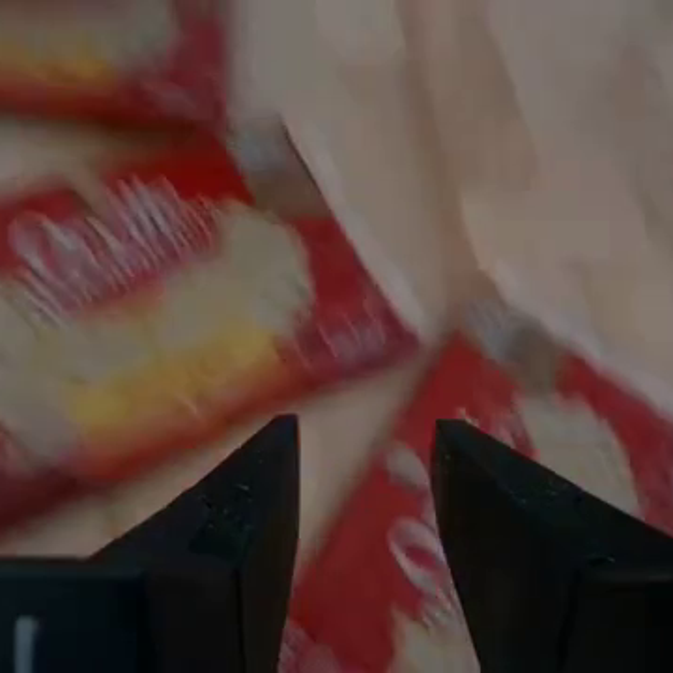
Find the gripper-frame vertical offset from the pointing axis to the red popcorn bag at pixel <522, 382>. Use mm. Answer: 33 down
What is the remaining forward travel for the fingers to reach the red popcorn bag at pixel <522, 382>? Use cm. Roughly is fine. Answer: 10
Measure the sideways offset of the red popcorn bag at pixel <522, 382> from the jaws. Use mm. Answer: 63 right
